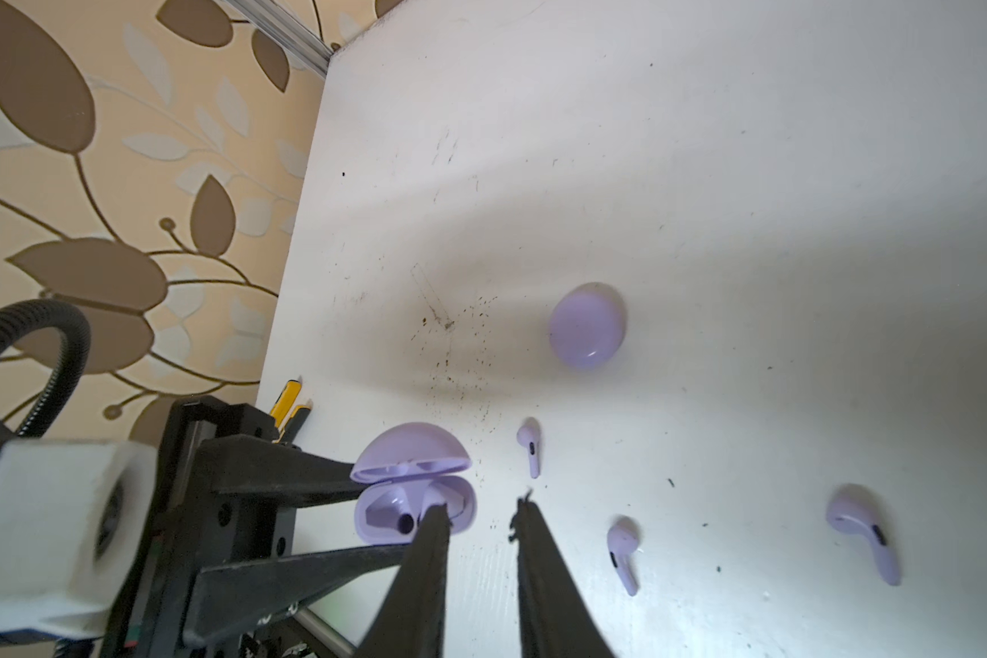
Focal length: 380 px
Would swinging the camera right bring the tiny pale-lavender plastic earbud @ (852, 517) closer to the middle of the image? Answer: yes
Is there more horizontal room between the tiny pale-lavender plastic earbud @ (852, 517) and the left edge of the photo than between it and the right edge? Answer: yes
